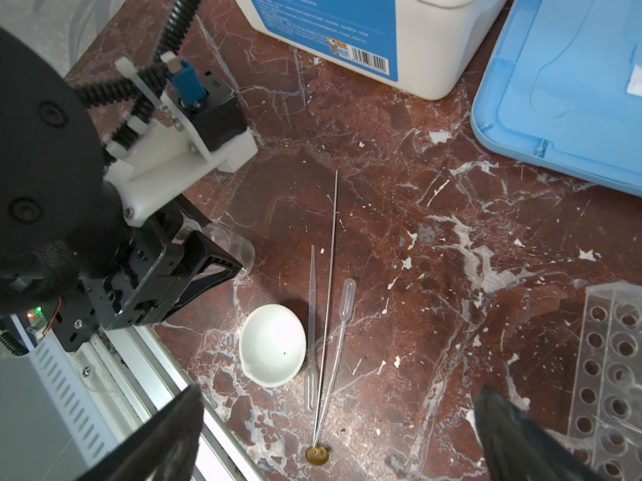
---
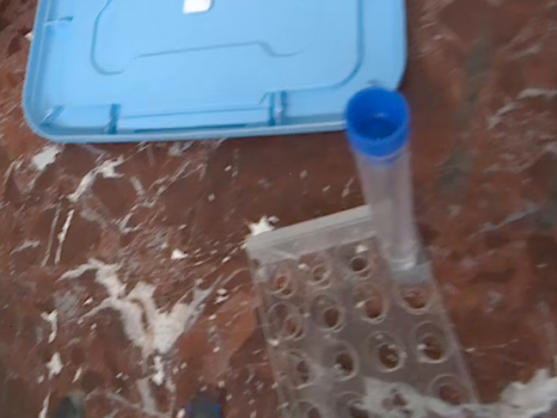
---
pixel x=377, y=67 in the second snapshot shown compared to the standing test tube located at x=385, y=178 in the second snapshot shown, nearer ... the standing test tube located at x=385, y=178 in the second snapshot shown
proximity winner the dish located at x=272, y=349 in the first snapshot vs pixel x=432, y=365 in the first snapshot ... pixel x=432, y=365 in the first snapshot
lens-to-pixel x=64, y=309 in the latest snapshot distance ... 34.8 centimetres
